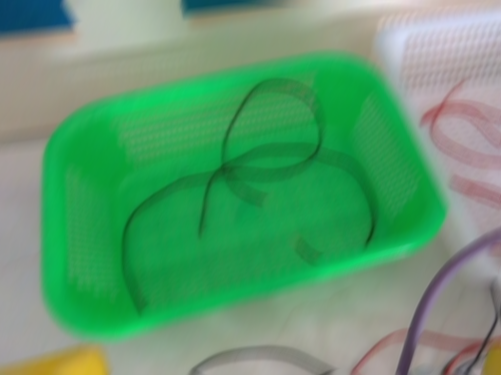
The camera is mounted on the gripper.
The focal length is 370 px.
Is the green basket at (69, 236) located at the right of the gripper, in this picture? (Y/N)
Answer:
N
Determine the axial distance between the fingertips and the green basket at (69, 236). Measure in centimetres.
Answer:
24.2 centimetres
